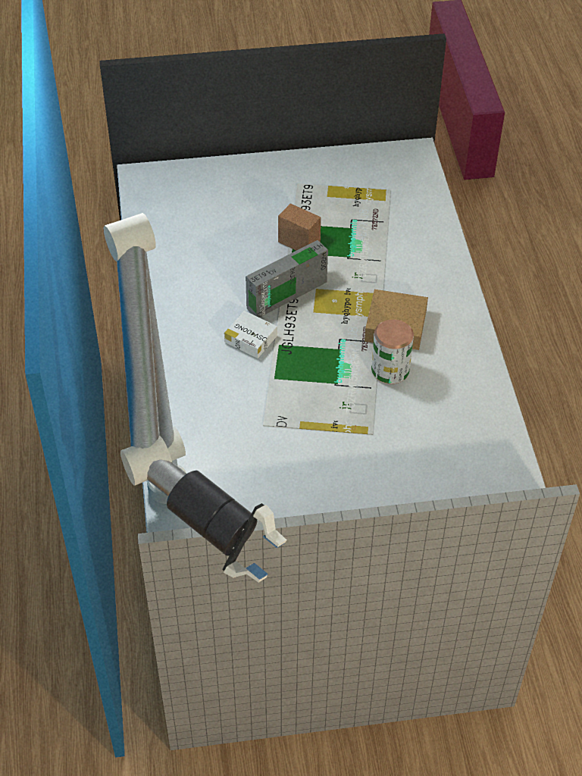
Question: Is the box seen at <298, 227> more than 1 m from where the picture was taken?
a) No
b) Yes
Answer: b

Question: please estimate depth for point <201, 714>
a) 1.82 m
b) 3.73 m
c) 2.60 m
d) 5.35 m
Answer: c

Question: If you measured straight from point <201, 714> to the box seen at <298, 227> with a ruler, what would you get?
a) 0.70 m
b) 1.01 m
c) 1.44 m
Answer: b

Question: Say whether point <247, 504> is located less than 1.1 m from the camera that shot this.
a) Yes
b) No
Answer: b

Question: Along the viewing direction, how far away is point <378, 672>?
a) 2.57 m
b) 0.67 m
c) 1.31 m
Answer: a

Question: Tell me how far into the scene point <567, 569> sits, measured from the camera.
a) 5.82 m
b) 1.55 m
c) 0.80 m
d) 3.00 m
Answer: d

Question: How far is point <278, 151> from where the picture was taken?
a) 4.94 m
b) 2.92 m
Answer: b

